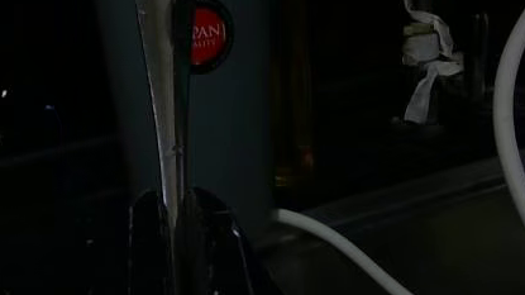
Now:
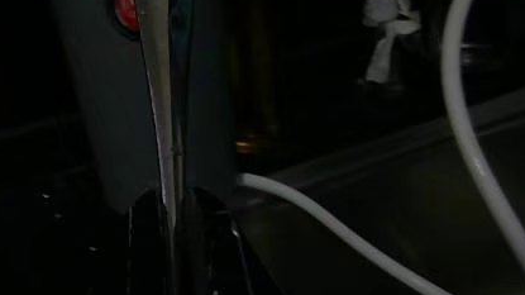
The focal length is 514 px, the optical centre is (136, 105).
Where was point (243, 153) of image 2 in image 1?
[279, 188]
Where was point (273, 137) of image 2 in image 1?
[308, 172]
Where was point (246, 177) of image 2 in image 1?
[281, 213]
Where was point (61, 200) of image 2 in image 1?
[92, 225]
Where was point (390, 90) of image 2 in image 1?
[428, 131]
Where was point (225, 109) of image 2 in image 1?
[266, 144]
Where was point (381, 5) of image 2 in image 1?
[422, 45]
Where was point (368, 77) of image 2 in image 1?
[407, 117]
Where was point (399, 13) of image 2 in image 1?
[440, 53]
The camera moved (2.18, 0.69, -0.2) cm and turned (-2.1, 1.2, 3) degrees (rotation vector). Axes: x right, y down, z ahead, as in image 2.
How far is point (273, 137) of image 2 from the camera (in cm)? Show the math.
In image 1: (308, 172)
Lens distortion: small
With the camera's turn undone = (308, 172) rotated by (2.1, -1.2, -3) degrees = (298, 144)
Parallax in x = 298 - 273 = 25 px
Pixels from centre = 298 - 136 = 162 px
Depth = (focal length × move right - pixels from centre × move ahead) / parallax = (514 × 2.18 - 162 × (-0.2)) / 25 = (1120.52 - (-32.4)) / 25 = 1152.92 / 25 = 46.1 cm
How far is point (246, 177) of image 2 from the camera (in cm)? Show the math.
In image 1: (281, 213)
Lens distortion: small
With the camera's turn undone = (281, 213) rotated by (2.1, -1.2, -3) degrees = (273, 186)
Parallax in x = 273 - 246 = 27 px
Pixels from centre = 273 - 136 = 137 px
Depth = (focal length × move right - pixels from centre × move ahead) / parallax = (514 × 2.18 - 137 × (-0.2)) / 27 = (1120.52 - (-27.4)) / 27 = 1147.92 / 27 = 42.5 cm
